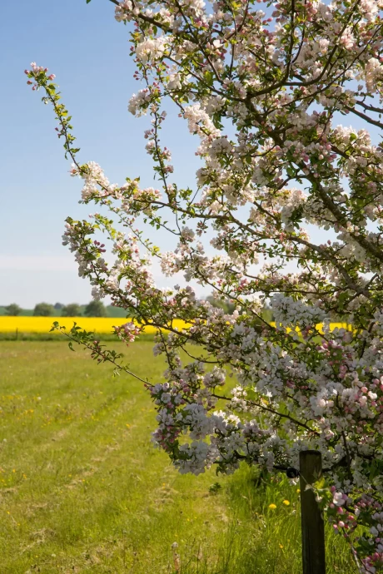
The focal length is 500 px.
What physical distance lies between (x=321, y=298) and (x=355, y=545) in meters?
2.79

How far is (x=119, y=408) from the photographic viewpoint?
46.3ft

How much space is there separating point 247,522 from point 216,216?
13.9 feet

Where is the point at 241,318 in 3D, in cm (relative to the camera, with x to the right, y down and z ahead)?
(55, 34, 544)

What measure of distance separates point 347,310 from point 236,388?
158 centimetres

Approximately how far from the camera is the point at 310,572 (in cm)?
422

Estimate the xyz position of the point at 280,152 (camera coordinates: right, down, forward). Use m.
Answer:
(0.75, -1.13, 4.19)

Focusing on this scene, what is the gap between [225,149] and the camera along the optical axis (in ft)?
14.5

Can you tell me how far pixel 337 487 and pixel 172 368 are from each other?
87.5 inches

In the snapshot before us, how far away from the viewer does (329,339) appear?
3789 millimetres

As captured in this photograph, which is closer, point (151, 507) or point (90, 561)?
point (90, 561)

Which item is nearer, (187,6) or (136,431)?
(187,6)

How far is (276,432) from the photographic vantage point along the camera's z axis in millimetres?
5840

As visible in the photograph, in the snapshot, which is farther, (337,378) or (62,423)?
(62,423)

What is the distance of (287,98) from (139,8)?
4.91 feet

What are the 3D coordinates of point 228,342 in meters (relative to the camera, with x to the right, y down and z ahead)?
(0.36, 0.54, 4.82)

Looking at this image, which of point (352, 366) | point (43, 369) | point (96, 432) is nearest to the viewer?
point (352, 366)

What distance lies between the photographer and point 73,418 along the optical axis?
13070 millimetres

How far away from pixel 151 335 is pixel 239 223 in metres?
35.0

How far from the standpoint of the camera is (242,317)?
5469 millimetres

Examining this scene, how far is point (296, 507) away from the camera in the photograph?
693 cm

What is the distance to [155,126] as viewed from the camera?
17.7 feet

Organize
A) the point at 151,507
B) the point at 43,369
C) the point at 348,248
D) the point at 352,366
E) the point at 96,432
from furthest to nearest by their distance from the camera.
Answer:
the point at 43,369, the point at 96,432, the point at 151,507, the point at 348,248, the point at 352,366
